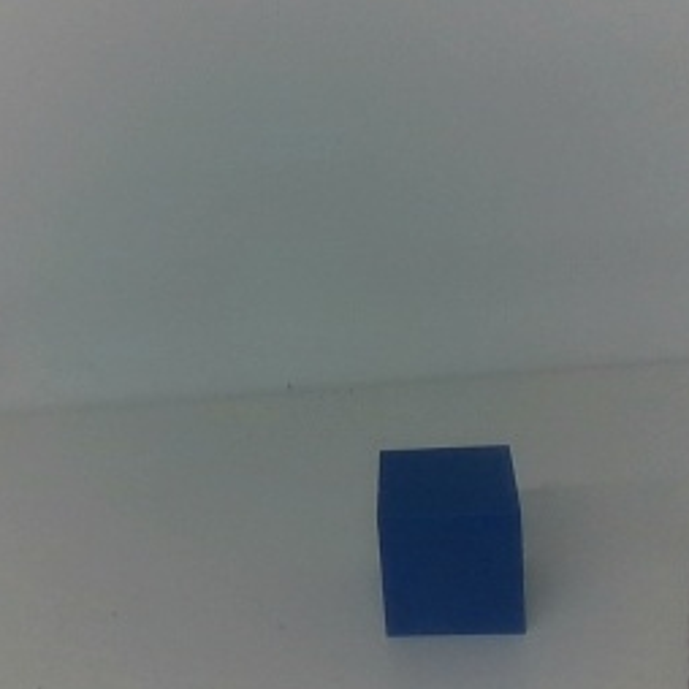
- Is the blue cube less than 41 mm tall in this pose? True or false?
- false
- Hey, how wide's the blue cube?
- 48 mm
